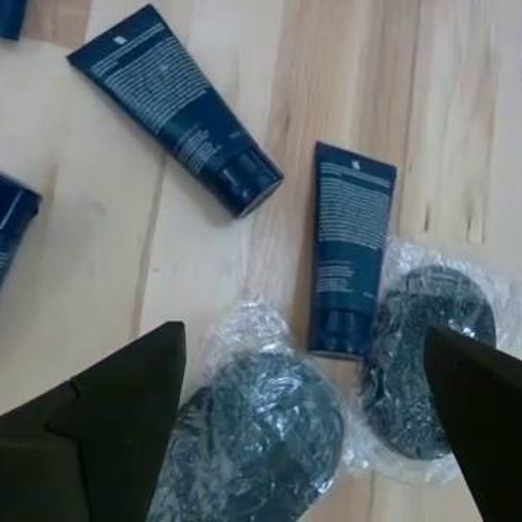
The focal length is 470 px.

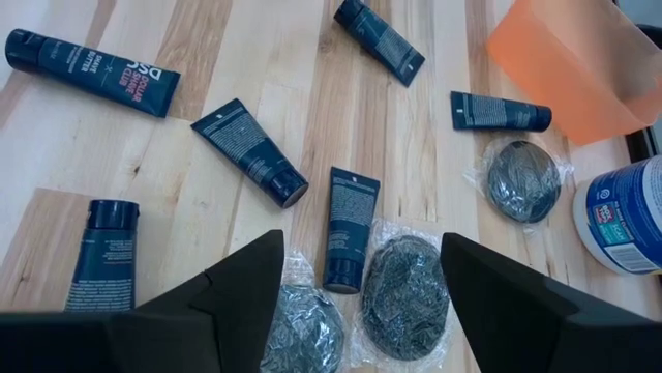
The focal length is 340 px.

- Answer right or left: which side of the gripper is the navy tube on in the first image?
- Right.
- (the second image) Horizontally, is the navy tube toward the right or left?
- Left.
